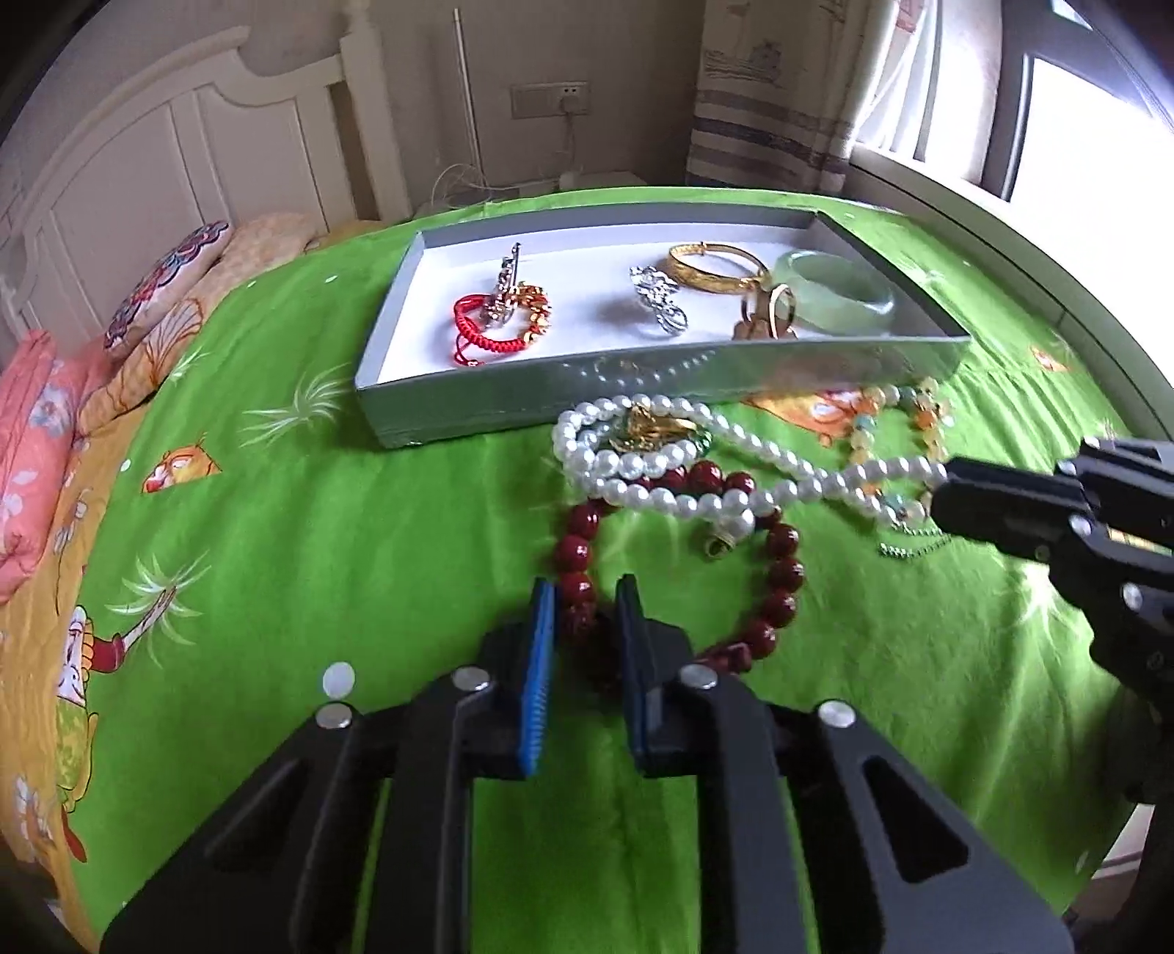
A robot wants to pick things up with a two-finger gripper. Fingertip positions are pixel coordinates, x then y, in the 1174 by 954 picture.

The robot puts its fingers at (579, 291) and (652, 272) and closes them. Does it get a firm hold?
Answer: No

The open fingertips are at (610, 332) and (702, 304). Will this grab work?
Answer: Yes

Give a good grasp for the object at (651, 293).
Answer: [[615, 324], [690, 303]]

